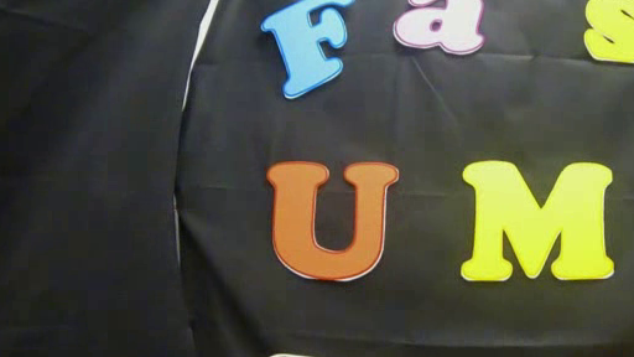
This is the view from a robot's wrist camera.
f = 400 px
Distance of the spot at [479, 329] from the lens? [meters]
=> 0.694 m
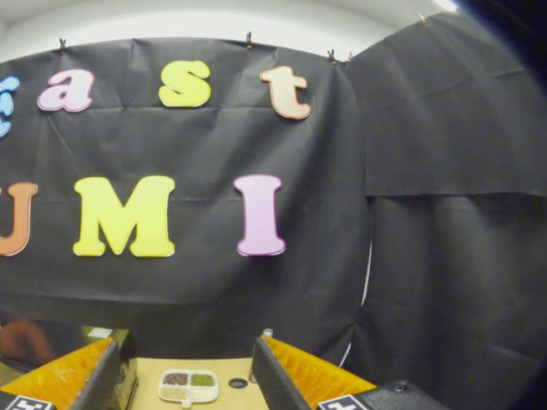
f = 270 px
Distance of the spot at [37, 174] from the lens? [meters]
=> 0.643 m
